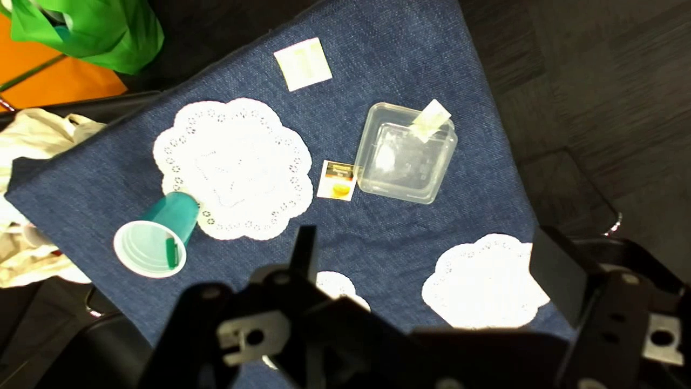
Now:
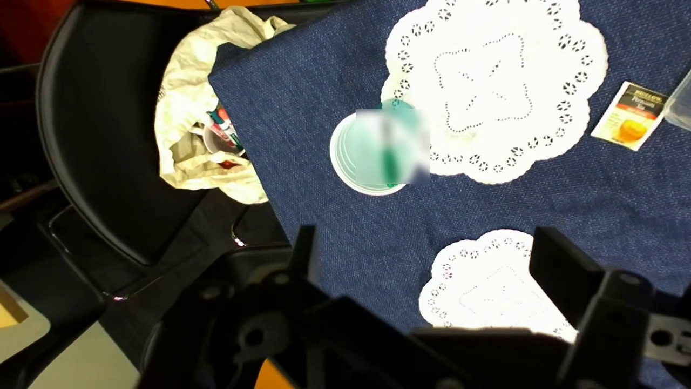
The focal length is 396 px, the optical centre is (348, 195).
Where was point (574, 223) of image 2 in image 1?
[331, 253]
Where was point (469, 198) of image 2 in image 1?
[255, 251]
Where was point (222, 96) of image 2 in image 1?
[23, 210]
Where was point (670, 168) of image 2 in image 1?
[373, 208]
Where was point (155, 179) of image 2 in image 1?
out of view
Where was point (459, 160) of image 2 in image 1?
[238, 226]
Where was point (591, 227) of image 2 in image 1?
[343, 253]
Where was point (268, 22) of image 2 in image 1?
[67, 120]
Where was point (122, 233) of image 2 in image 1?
out of view
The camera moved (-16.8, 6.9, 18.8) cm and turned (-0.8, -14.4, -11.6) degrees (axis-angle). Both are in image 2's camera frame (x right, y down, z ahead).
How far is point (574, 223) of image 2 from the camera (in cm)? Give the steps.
Same point in image 1: (331, 253)
Lens distortion: small
With the camera's turn undone = (331, 253) rotated by (0.8, 14.4, 11.6) degrees = (420, 254)
Shift in x = 420 − 574 = -154 px
Pixels from centre = 420 − 348 = 72 px
Depth = (focal length × move right − pixels from centre × move ahead) / shift = (396 × (-16.8) − 72 × 18.8) / (-154) = (-6652.8 − 1353.6) / (-154) = -8006.4 / (-154) = 52.0 cm
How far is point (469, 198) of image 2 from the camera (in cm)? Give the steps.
Same point in image 1: (255, 251)
Lens distortion: small
With the camera's turn undone = (255, 251) rotated by (0.8, 14.4, 11.6) degrees = (347, 234)
Shift in x = 347 − 469 = -122 px
Pixels from centre = 347 − 348 = -1 px
Depth = (focal length × move right − pixels from centre × move ahead) / shift = (396 × (-16.8) − (-1) × 18.8) / (-122) = (-6652.8 − (-18.8)) / (-122) = -6634 / (-122) = 54.4 cm
